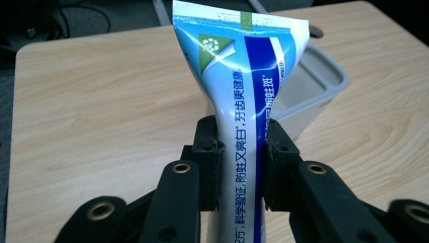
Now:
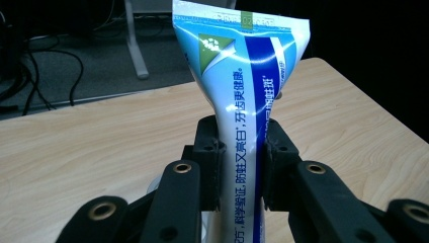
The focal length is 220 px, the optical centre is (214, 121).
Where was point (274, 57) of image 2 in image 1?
moved
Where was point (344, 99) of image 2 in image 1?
[391, 42]
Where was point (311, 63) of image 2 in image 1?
[355, 6]
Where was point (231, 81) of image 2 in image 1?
moved
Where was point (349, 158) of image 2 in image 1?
[394, 96]
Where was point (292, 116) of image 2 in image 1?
[335, 55]
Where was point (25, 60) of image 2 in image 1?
[56, 15]
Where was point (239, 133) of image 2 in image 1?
moved
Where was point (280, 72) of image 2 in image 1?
moved
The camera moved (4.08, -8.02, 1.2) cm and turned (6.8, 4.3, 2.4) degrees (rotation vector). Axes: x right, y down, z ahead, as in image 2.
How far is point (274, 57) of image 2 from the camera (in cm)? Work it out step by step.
Match in image 1: it moved, so can't triangulate
Depth ≈ 8.9 cm
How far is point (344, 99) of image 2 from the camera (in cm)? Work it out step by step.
Match in image 1: (391, 42)
Lens distortion: small
With the camera's turn undone = (391, 42) rotated by (-6.8, -4.3, -2.4) degrees = (357, 67)
Disparity in y = 67 − 99 = -32 px
Pixels from centre = 67 − 121 = -54 px
Depth = (focal length × move down − pixels from centre × move ahead) ÷ disparity = (220 × (-8.02) − (-54) × 1.2) ÷ (-32) = (-1764.4 − (-64.8)) ÷ (-32) = -1699.6 ÷ (-32) = 53.1 cm
